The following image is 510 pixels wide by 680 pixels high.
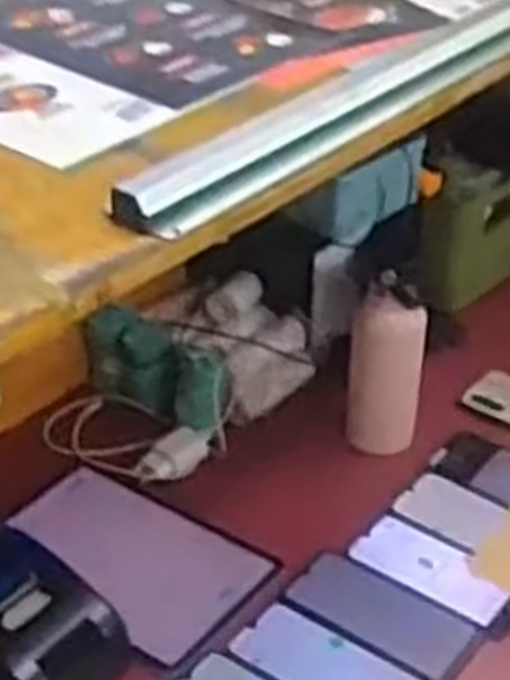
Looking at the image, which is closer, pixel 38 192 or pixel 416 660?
pixel 38 192

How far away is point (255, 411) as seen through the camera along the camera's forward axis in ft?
4.213

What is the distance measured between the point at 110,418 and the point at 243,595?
12.60 inches

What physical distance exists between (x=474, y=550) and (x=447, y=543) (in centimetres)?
2.7

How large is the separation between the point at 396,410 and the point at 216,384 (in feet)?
0.617

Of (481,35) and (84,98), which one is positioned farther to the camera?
(481,35)

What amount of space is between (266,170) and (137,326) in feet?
1.824

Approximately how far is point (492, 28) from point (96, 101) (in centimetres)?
34.9

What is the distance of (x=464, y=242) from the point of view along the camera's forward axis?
147.1 cm

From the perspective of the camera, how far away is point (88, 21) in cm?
103.9

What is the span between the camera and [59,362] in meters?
1.346

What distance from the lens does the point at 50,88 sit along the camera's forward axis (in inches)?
36.25

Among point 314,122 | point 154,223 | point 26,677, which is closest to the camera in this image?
point 154,223

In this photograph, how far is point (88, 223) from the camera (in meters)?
0.760

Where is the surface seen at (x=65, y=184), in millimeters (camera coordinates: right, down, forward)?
(-121, -100, 794)

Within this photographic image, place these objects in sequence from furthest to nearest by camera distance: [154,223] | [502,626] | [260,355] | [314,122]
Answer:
[260,355] > [502,626] > [314,122] > [154,223]

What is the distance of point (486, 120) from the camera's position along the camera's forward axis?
140.0cm

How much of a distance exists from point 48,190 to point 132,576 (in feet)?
1.361

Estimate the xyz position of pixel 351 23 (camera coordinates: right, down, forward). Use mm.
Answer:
(84, -274, 1050)

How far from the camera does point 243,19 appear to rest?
1.047 metres

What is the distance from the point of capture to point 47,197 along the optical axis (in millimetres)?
777

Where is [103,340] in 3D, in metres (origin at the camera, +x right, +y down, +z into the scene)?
(-0.165, 0.001, 1.335)
